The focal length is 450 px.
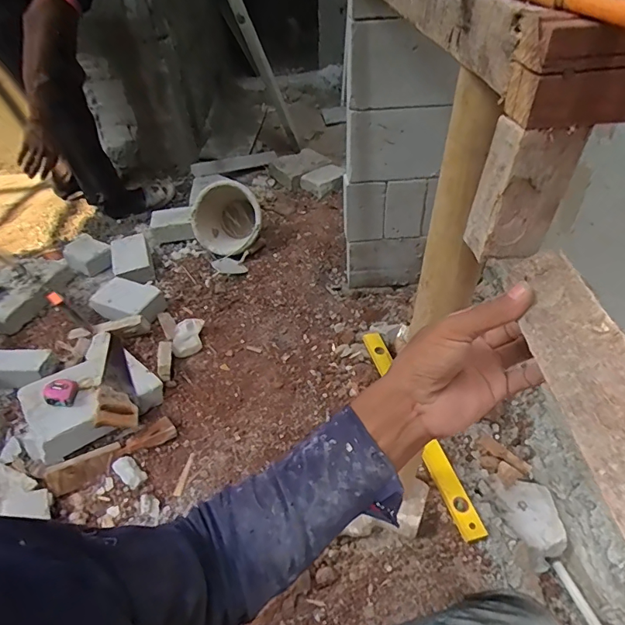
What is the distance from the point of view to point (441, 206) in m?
0.48

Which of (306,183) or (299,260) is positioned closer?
(299,260)

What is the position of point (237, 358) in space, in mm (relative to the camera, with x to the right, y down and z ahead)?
(-210, 129, 1248)

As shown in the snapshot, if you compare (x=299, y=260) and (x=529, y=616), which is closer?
(x=529, y=616)

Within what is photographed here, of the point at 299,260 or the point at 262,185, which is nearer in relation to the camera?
the point at 299,260

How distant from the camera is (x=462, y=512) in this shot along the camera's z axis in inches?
36.67

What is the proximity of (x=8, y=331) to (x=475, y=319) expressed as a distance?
1397 millimetres

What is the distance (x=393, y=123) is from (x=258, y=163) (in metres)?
1.02

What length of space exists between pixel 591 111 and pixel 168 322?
124.6 cm

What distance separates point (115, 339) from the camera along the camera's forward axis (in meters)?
1.26

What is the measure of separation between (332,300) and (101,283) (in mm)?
737

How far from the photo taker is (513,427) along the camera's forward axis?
1.16 m

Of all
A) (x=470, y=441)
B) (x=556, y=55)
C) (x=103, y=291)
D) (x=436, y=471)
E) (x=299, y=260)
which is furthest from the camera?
(x=299, y=260)

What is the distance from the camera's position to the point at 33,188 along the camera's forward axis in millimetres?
1727

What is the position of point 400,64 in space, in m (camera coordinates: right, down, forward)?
(0.202, -0.568, 1.021)

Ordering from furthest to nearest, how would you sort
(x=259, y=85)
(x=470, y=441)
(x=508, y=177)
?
(x=259, y=85)
(x=470, y=441)
(x=508, y=177)

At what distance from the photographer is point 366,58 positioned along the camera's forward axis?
1.00 m

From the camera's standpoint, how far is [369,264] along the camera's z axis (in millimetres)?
1451

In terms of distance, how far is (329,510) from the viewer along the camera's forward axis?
0.35 meters

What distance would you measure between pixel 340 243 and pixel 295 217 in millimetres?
267

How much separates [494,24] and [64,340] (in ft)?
4.34

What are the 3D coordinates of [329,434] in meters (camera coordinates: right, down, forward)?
(0.014, 0.100, 0.363)

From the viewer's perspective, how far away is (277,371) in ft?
3.98
